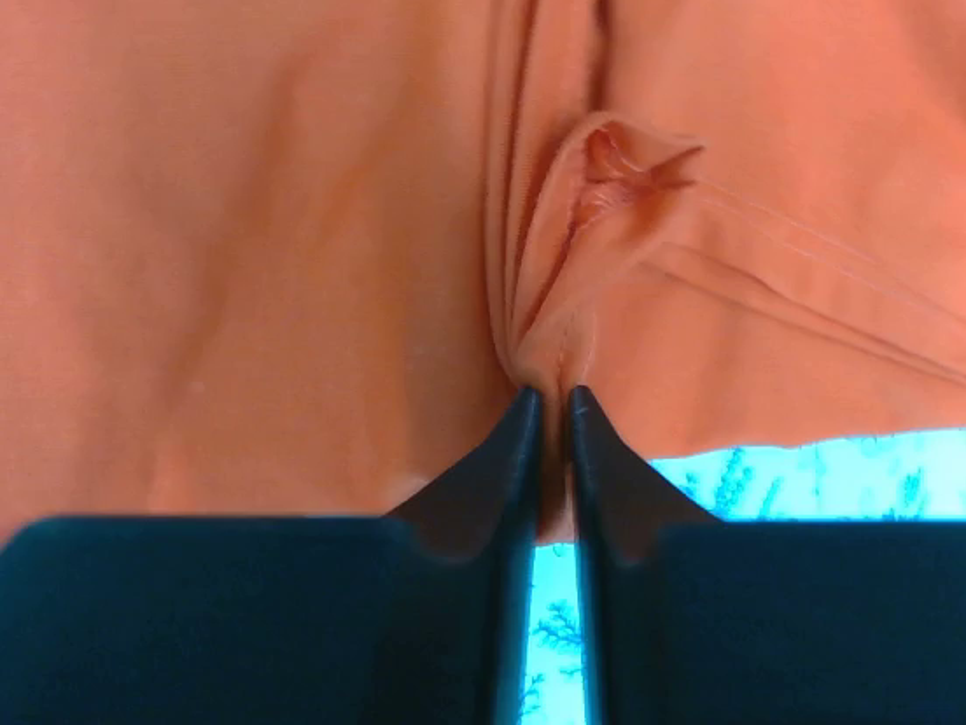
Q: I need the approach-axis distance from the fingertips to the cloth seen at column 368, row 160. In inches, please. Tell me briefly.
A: Close to 1.7 inches.
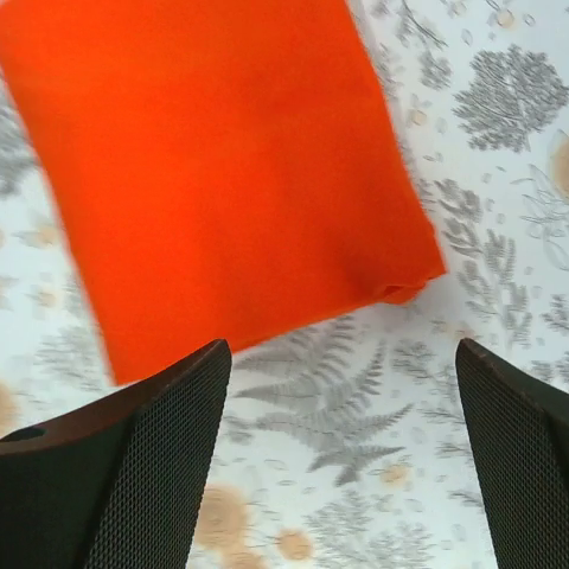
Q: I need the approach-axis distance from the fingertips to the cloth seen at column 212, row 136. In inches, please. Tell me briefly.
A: Close to 6.2 inches.
